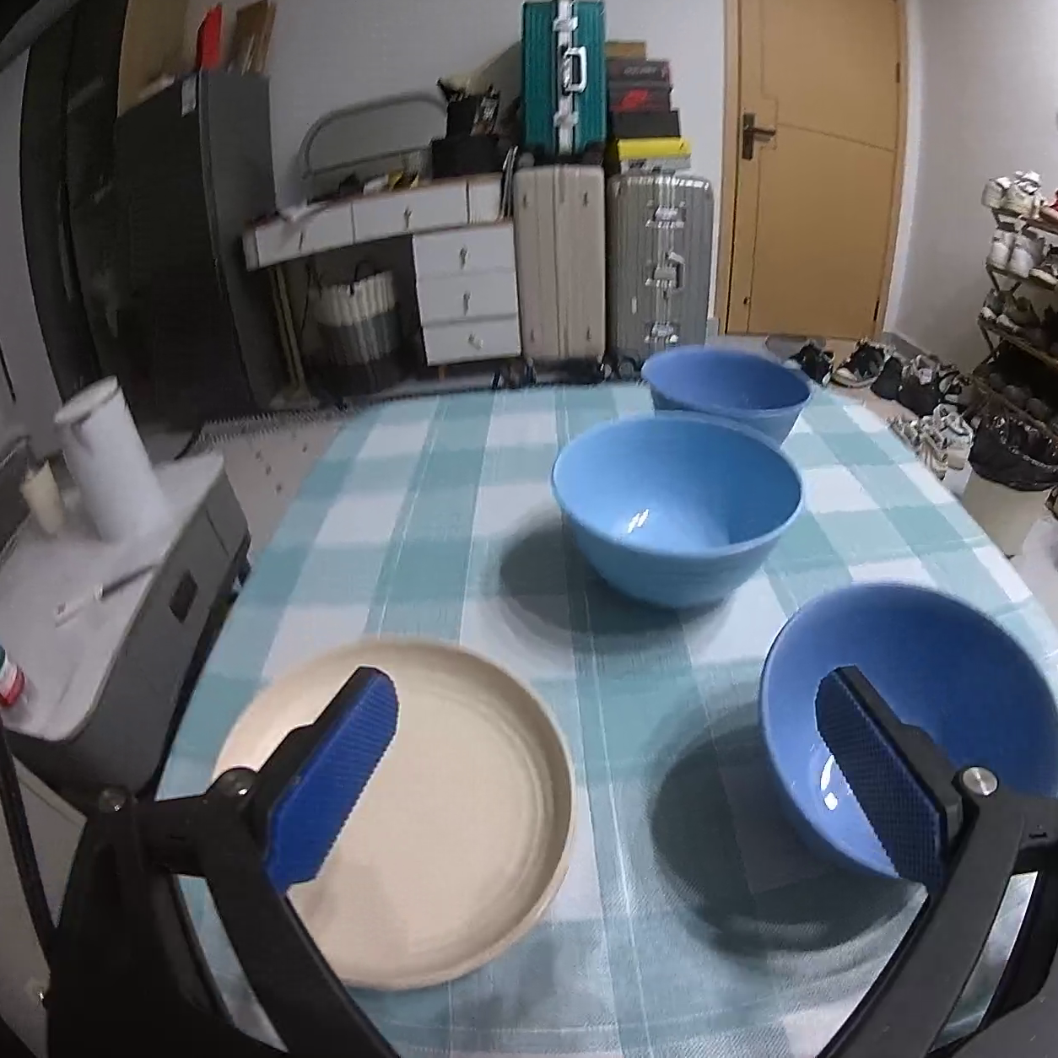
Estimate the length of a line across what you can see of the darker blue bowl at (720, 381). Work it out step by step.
True size ≈ 16.2 cm
Opposite edges: (644, 364), (802, 408)
Size in the image = sqrt((802 - 644)^2 + (408 - 364)^2) = 164 px
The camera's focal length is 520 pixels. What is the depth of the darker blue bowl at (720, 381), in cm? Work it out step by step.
Distance = focal length * true size / size in the image = 520 * 16.2 / 164 = 51.4 cm
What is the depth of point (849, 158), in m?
1.701
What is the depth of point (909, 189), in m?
1.769
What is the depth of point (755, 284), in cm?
208.0
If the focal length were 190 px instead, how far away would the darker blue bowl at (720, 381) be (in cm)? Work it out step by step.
Distance = focal length * true size / size in the image = 190 * 16.2 / 164 = 18.8 cm
